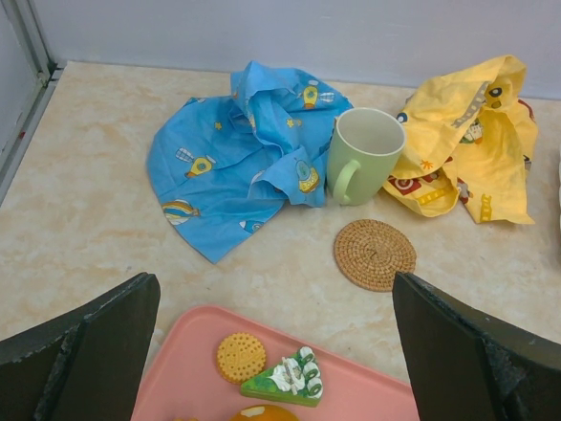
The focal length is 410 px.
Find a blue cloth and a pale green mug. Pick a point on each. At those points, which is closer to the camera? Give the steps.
Blue cloth: at (241, 145), depth ≈ 54.9 cm
Pale green mug: at (381, 139), depth ≈ 49.6 cm
Compare the depths: 49.6 < 54.9
Closer: pale green mug
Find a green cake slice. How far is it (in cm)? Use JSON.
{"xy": [289, 383], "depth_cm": 35.6}
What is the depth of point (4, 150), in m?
0.583
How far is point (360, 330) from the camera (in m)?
0.434
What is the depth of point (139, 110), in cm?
60.0
